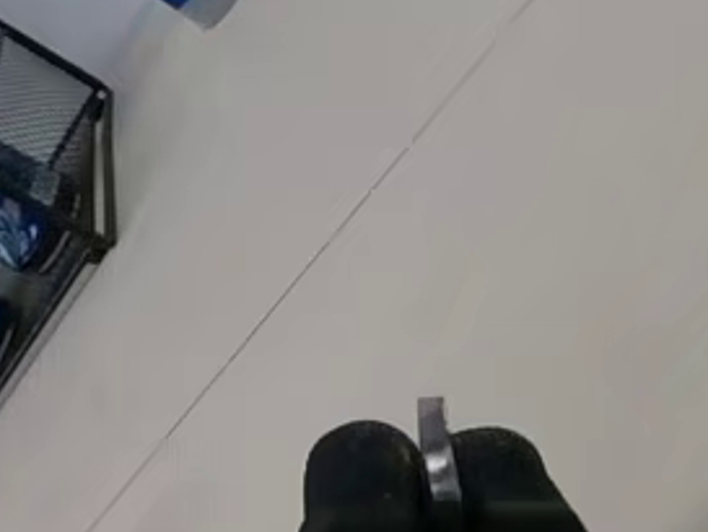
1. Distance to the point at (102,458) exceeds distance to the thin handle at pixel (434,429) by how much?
Around 25.2 cm, I think.
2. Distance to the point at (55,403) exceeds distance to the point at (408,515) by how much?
Around 34.0 cm, I think.
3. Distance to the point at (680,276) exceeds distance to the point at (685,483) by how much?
Around 2.4 cm, I think.
